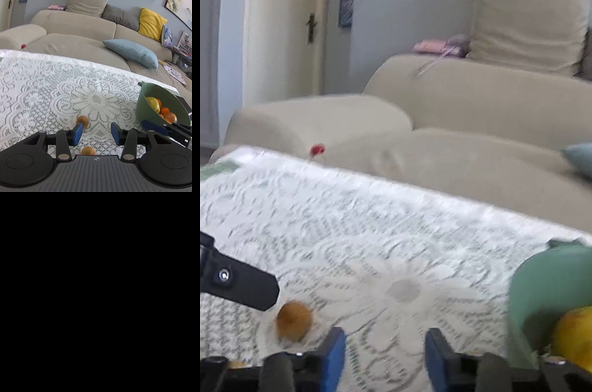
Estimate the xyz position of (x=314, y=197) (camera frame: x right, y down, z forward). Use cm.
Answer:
(-11.9, 0.0, 53.2)

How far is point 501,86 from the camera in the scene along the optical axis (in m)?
1.228

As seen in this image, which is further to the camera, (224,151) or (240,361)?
(224,151)

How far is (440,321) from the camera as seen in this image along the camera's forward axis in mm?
281

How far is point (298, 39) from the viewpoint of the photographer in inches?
108.44

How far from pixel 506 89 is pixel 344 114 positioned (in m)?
0.571

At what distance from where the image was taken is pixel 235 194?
527mm

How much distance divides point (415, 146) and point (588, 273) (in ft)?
2.118

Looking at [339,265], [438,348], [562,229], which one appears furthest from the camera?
[562,229]

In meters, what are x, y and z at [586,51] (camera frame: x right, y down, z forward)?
(0.692, -0.552, 1.153)

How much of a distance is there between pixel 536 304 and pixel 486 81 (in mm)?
1155

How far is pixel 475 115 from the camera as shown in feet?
4.107

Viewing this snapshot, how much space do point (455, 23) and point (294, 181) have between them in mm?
1166

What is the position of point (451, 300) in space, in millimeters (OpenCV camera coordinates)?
(49, 90, 311)

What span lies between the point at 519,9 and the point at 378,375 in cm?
135.2

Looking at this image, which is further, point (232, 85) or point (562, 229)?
point (232, 85)

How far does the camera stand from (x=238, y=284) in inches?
5.50

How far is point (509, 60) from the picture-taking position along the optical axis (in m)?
1.253

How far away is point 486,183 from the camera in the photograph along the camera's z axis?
653mm

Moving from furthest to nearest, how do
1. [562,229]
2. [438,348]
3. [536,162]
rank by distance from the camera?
1. [536,162]
2. [562,229]
3. [438,348]

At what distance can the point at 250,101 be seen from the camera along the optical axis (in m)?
2.471

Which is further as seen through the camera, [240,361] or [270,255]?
[270,255]

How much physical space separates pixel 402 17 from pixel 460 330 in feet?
5.105
